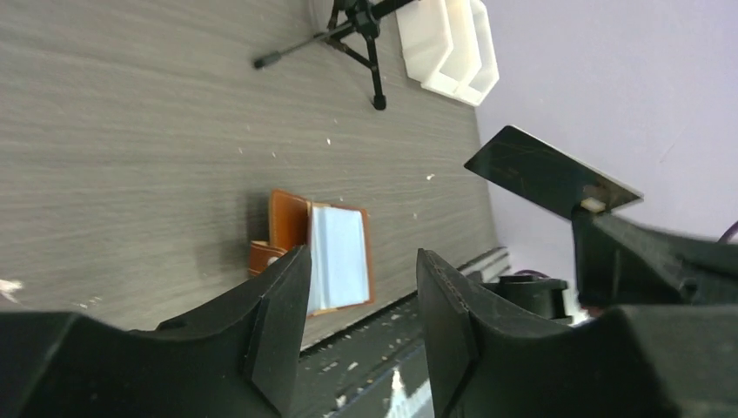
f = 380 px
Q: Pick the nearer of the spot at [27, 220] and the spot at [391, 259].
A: the spot at [27, 220]
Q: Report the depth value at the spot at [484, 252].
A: roughly 732 millimeters
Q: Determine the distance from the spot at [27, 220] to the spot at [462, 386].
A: roughly 226 millimeters
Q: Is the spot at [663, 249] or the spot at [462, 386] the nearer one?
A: the spot at [462, 386]
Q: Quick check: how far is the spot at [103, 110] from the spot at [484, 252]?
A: roughly 653 millimeters
